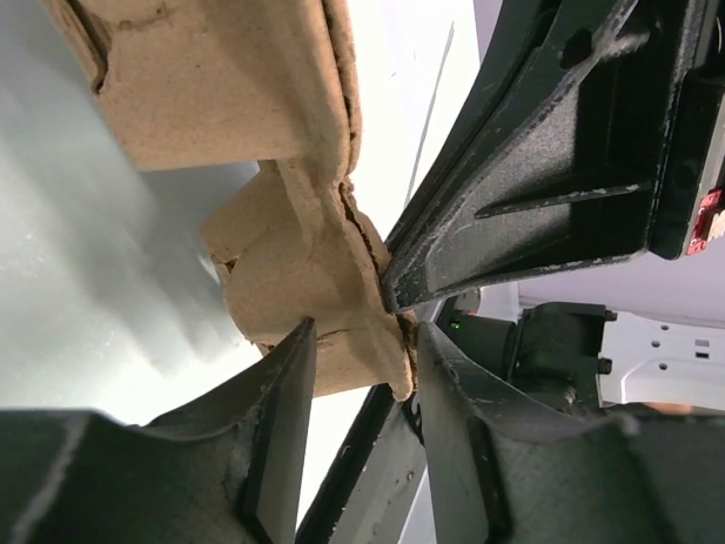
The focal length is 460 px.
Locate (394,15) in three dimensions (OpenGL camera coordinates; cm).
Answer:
(2.2, 17.9, -32.0)

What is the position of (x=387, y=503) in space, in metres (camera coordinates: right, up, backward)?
(0.021, -0.192, -0.376)

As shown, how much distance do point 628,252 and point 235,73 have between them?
12.1 centimetres

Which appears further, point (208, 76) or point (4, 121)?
point (4, 121)

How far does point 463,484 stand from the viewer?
0.074 meters

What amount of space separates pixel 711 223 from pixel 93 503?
155 mm

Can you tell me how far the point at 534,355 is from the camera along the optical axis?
0.388 metres

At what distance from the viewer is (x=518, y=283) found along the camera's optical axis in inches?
31.10

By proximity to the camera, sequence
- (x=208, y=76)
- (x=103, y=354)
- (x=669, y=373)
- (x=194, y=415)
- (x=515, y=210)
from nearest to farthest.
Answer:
1. (x=194, y=415)
2. (x=208, y=76)
3. (x=515, y=210)
4. (x=103, y=354)
5. (x=669, y=373)

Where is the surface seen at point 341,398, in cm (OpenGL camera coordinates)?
(-1.4, -8.5, -30.8)

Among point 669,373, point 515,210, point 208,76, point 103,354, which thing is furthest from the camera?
point 669,373

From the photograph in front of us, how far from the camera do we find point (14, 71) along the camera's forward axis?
5.20 inches

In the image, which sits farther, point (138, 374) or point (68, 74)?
point (138, 374)

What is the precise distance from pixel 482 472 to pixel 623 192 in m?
0.103

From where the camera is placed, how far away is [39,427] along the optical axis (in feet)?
0.112

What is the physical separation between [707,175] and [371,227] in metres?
0.090

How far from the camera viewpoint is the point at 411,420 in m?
0.396

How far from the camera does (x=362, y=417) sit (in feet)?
1.125

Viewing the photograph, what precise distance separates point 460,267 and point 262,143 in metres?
0.066

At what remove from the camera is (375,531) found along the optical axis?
0.364m

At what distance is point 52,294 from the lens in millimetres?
145

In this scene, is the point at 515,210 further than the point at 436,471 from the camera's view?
Yes

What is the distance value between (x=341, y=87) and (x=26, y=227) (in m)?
0.107
